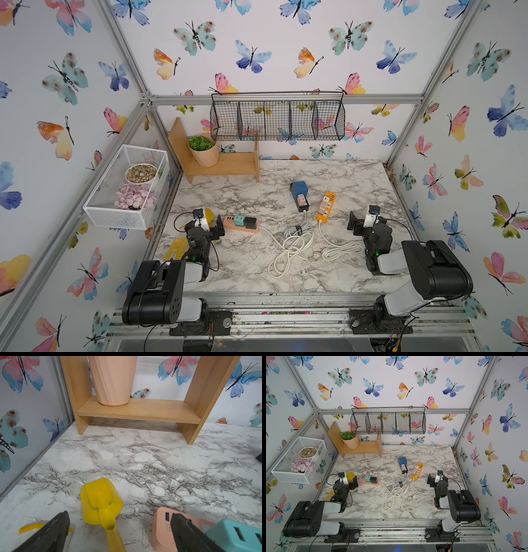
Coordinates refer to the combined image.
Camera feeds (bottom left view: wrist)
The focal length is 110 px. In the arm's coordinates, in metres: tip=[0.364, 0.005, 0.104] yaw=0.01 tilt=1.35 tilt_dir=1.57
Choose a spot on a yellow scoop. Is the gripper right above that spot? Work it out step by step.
Yellow scoop: pixel (101, 502)
Going straight down, the gripper lands at: (118, 543)
Error right in the image ~ -0.027 m
Error up in the image ~ 0.051 m
Image right, in the arm's axes = (cos(yaw), sin(yaw)) = (cos(0.01), sin(0.01)) = (1.000, 0.010)
Image up, in the arm's axes = (-sin(yaw), cos(yaw)) = (-0.010, 1.000)
Move = error right * image right + error up * image up = -0.027 * (1.000, 0.010) + 0.051 * (-0.010, 1.000) = (-0.028, 0.051) m
Goal = tip + move = (0.364, 0.005) + (-0.028, 0.051) = (0.336, 0.056) m
Length of the move = sqrt((-0.028)**2 + 0.051**2) = 0.058 m
Lined up (within 0.02 m)? 0.058 >= 0.02, so no
